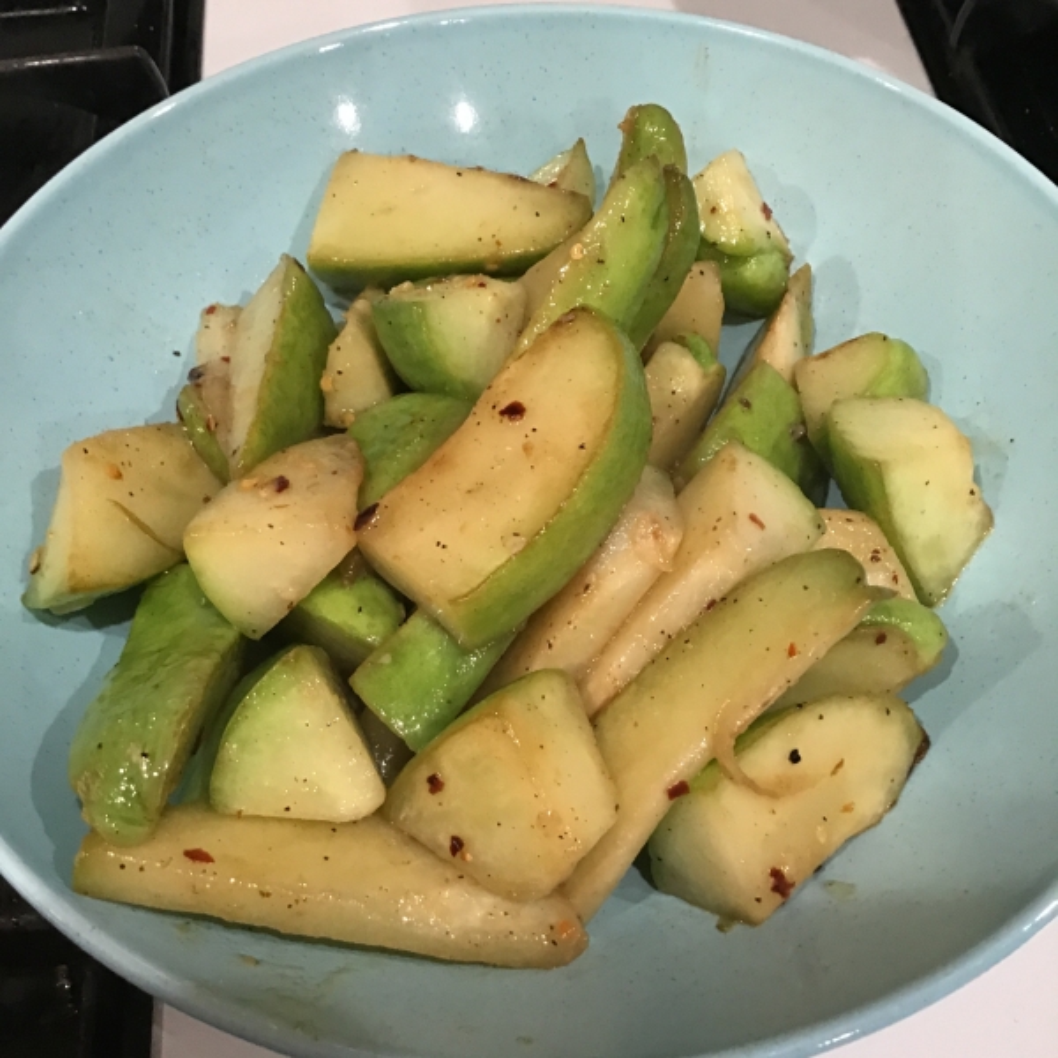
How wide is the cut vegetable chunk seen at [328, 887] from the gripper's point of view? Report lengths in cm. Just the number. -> 2.1
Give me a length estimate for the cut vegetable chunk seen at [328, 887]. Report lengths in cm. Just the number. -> 9.3
